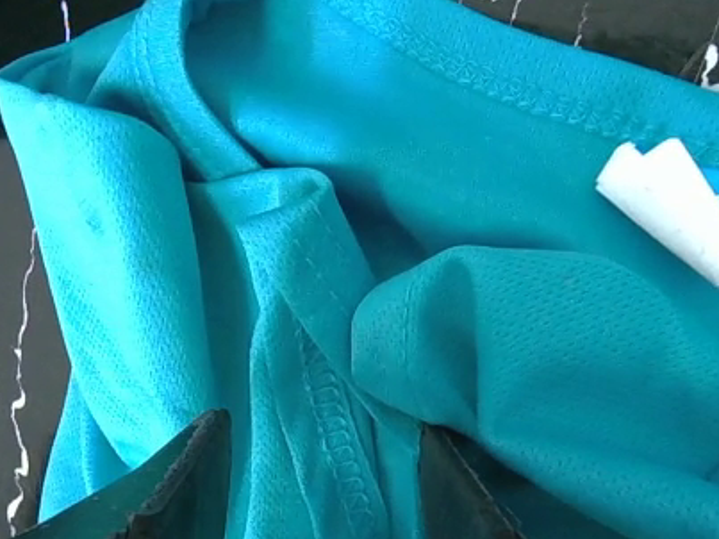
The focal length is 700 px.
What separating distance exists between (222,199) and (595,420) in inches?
3.31

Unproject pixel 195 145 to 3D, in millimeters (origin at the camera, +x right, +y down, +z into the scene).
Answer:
(-34, -26, 148)

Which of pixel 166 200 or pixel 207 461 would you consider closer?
pixel 207 461

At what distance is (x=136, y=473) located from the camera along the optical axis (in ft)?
0.343

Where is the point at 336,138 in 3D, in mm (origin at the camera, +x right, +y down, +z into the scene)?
(-5, -26, 143)

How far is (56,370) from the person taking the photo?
0.210m

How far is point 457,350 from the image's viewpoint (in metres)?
0.123

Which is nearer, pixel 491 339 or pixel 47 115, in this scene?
pixel 491 339

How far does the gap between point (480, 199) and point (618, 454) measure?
0.052 meters

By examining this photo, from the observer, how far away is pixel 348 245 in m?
0.141

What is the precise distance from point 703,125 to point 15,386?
207 millimetres

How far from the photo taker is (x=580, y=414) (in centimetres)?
11.6

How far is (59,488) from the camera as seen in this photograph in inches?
7.77

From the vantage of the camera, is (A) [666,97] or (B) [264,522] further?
(B) [264,522]

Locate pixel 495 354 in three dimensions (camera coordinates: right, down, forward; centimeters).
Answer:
(2.3, 1.4, 11.7)

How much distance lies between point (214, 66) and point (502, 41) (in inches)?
2.31

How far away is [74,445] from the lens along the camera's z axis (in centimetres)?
19.0

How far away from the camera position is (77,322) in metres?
0.161

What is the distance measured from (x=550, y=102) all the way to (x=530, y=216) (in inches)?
0.82

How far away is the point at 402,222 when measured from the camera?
0.142 meters

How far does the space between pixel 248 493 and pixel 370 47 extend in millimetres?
99
